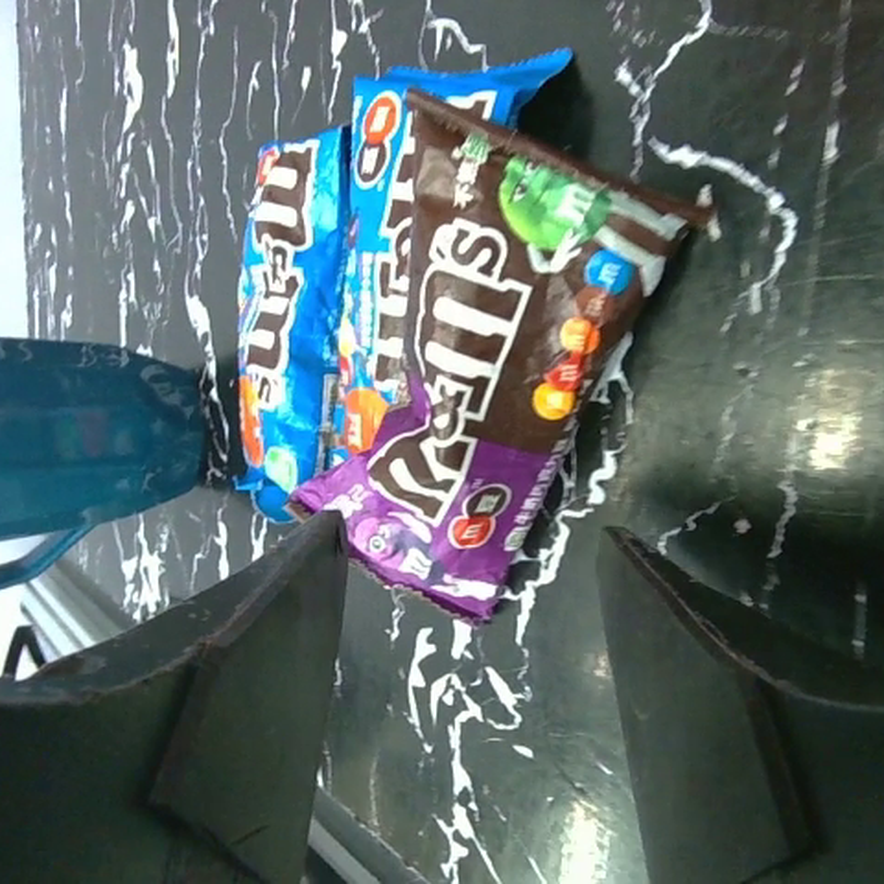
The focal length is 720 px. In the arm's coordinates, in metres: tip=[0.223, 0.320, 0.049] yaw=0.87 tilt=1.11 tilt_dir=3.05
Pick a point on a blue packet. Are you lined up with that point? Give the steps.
Blue packet: at (295, 231)
Spot straight below the gripper: (578, 525)
Offset right in the image ~ -0.086 m
Offset up in the image ~ 0.082 m
Image right, in the arm's axes = (cos(yaw), sin(yaw)) = (cos(0.87), sin(0.87)) = (0.645, 0.764)
Image up, in the arm's axes = (-sin(yaw), cos(yaw)) = (-0.764, 0.645)
Move = offset right * image right + offset up * image up = -0.086 * (0.645, 0.764) + 0.082 * (-0.764, 0.645) = (-0.118, -0.013) m
New position = tip + move = (0.223, 0.320) + (-0.118, -0.013) = (0.105, 0.307) m
Length of the move = sqrt((-0.118)**2 + (-0.013)**2) = 0.119 m
Lined up (within 0.02 m)? 0.119 >= 0.02, so no
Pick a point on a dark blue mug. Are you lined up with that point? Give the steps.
Dark blue mug: at (30, 437)
Spot straight below the gripper: (578, 525)
Offset right in the image ~ -0.192 m
Offset up in the image ~ 0.020 m
Image right, in the arm's axes = (cos(yaw), sin(yaw)) = (cos(0.87), sin(0.87)) = (0.645, 0.764)
Image up, in the arm's axes = (-sin(yaw), cos(yaw)) = (-0.764, 0.645)
Move = offset right * image right + offset up * image up = -0.192 * (0.645, 0.764) + 0.020 * (-0.764, 0.645) = (-0.139, -0.134) m
New position = tip + move = (0.223, 0.320) + (-0.139, -0.134) = (0.084, 0.186) m
Length of the move = sqrt((-0.139)**2 + (-0.134)**2) = 0.193 m
Lined up (within 0.02 m)? 0.193 >= 0.02, so no
